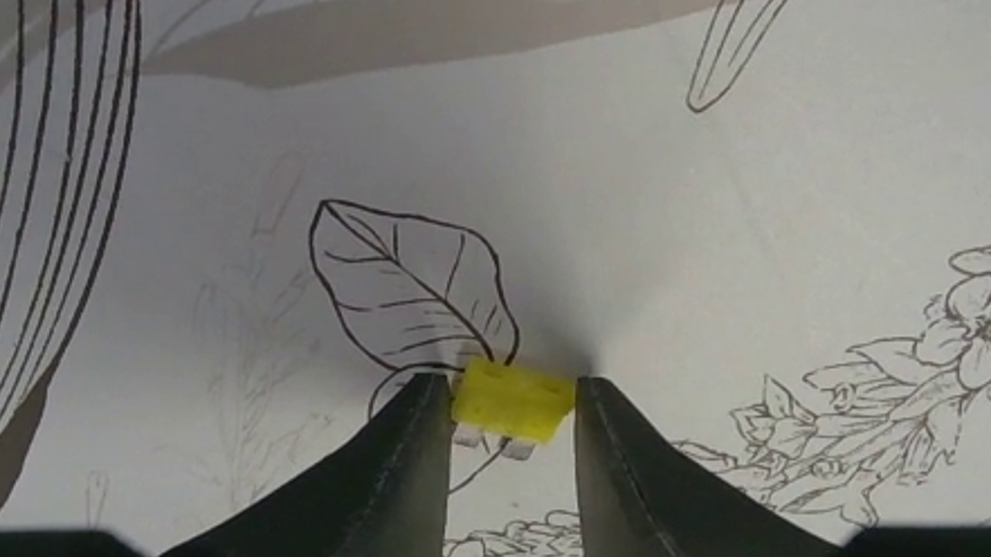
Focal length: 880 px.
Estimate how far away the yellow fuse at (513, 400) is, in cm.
15.9
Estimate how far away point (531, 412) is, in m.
0.150
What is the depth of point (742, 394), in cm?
15.4
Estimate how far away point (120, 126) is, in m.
0.125
